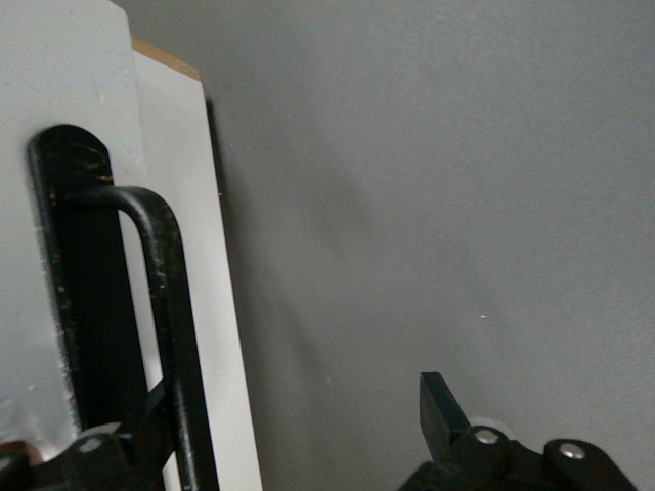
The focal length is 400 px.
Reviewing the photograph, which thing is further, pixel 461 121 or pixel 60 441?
pixel 461 121

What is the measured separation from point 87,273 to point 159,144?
0.107m

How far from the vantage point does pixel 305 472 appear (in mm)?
302

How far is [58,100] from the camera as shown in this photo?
0.133 meters

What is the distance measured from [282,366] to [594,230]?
22.2 cm

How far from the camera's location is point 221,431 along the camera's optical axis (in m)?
0.256

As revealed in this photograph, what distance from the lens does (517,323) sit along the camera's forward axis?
24.8 centimetres

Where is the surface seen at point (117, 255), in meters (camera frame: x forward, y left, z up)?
(0.145, 0.078, -0.002)

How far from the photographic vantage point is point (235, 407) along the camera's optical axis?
0.909 feet

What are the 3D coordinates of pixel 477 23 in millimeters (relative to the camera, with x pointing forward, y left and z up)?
(229, -86, 132)

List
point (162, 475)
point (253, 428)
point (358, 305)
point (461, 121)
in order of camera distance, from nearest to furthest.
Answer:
point (162, 475)
point (461, 121)
point (358, 305)
point (253, 428)

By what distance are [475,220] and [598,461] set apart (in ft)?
0.556

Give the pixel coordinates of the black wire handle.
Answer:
[154,266]

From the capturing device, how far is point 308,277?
278mm

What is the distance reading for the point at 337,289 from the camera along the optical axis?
0.274 meters

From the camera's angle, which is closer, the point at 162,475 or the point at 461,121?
the point at 162,475

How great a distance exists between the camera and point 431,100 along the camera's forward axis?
0.793 ft

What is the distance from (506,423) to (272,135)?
0.247 meters
